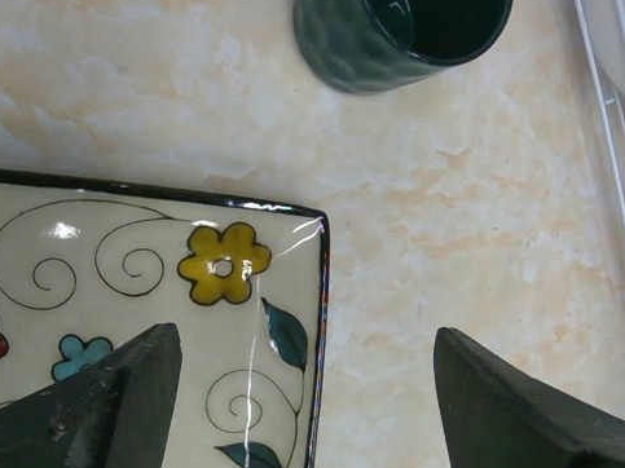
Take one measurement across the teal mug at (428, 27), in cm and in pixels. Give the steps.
Physical span ≈ 10.7 cm
Edge pixels: (294, 27), (502, 27)
Span in the image = 502 − 294 = 208 px
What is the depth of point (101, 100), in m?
0.28
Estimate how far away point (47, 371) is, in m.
0.27
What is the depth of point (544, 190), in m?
0.40
